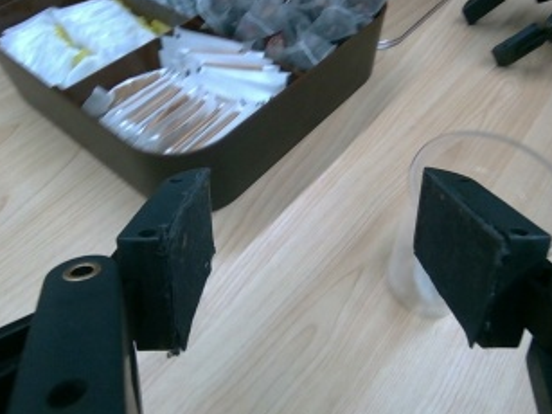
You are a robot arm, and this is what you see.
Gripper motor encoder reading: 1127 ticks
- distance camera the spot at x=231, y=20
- about 12.0 inches
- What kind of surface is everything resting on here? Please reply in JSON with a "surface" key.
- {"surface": "light wood-grain tabletop"}
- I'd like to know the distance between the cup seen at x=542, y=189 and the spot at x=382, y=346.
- about 4.6 inches
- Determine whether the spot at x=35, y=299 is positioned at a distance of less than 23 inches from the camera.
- yes
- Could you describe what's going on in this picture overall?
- Two black gripper fingers reach into view over a light wood-grain surface, with a clear plastic cup behind the right one. At the top left is a dark brown organizer with compartments holding small wrapped packets and what look like paper-wrapped sticks.
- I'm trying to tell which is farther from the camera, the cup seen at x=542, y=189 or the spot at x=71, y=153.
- the spot at x=71, y=153
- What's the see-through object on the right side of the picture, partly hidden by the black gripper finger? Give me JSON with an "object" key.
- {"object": "clear cup"}
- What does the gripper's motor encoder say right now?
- 1127 ticks
